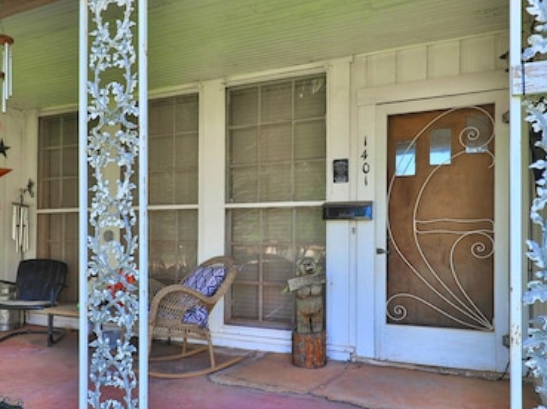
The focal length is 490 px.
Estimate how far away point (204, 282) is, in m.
3.541
